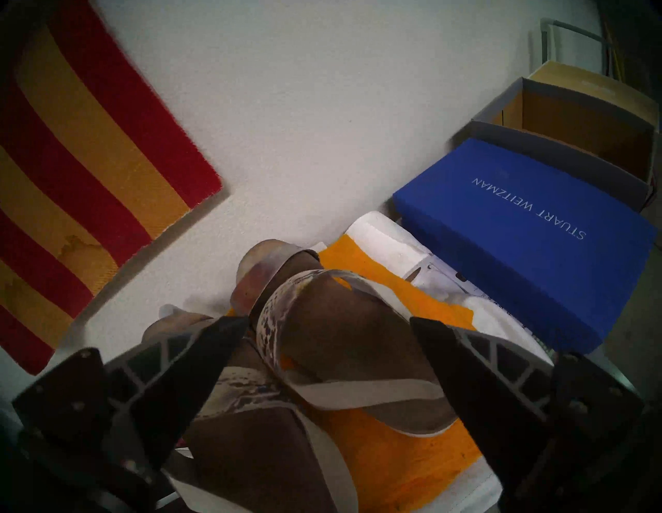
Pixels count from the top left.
The distance from the surface at (219, 393) to the surface at (483, 394) is 127 mm.
By my estimate, the surface at (409, 33) is 289 mm from the camera.
Seen from the camera, the surface at (483, 394) lies at a depth of 66 mm.
distance from the surface at (409, 33) to the surface at (124, 43) is roughly 332 mm
When the surface at (136, 92) and the surface at (434, 467) are compared by camera distance, the farther is the surface at (136, 92).
